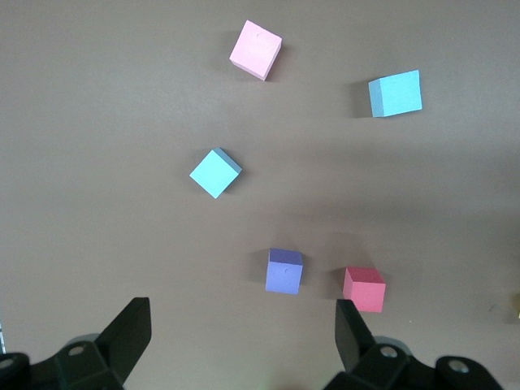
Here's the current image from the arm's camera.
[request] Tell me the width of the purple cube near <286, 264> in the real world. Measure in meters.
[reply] 0.062 meters
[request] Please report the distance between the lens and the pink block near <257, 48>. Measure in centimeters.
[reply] 48.2 centimeters
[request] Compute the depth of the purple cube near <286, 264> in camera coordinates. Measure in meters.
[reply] 0.567 meters
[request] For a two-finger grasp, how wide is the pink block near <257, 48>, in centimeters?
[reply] 6.2 centimeters
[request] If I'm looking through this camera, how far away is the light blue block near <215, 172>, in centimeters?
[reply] 53.0 centimeters
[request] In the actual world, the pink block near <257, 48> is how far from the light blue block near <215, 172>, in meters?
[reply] 0.206 meters
